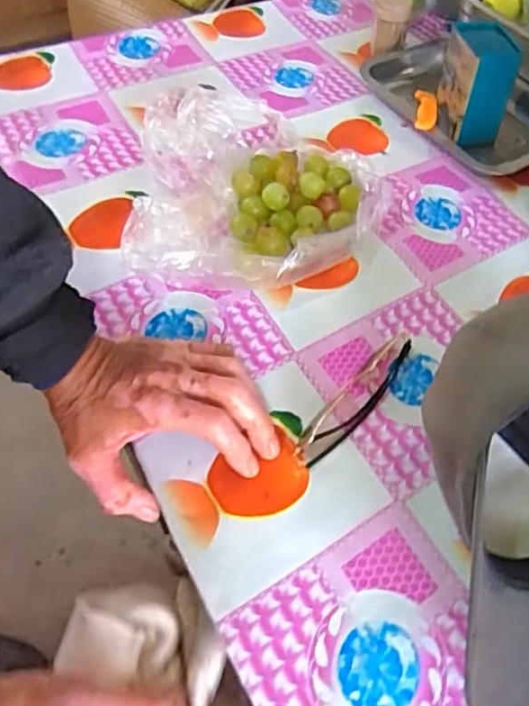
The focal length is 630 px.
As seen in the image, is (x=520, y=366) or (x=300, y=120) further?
(x=300, y=120)

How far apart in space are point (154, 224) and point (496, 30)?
0.45 metres

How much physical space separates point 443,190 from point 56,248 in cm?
40.7

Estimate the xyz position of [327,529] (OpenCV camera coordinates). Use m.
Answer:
(0.048, 0.120, 0.470)

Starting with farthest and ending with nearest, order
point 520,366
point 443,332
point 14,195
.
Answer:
point 443,332, point 14,195, point 520,366

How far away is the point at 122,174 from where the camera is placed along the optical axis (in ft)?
2.21

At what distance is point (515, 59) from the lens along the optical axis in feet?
2.03

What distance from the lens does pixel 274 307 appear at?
579 millimetres

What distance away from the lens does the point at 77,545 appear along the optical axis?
1.30m

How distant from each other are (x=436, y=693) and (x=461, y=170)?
500mm

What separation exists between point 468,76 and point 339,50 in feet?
0.92

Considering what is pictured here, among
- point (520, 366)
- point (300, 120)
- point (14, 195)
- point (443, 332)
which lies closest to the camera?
point (520, 366)

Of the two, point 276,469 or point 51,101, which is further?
point 51,101

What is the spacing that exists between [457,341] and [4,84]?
0.66 m

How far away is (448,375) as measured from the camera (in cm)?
42.0

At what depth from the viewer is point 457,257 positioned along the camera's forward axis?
608 mm

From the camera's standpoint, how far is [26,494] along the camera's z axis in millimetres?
1359

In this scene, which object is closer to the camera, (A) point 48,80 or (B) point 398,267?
(B) point 398,267

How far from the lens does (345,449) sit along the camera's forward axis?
1.638 feet

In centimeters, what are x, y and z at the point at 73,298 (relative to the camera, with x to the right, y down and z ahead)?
(-14.2, -4.6, 50.9)

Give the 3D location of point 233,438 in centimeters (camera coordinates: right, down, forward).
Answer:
(-1.8, 5.7, 47.4)

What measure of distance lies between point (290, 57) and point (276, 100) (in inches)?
3.97

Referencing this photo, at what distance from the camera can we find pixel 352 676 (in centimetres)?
41.9
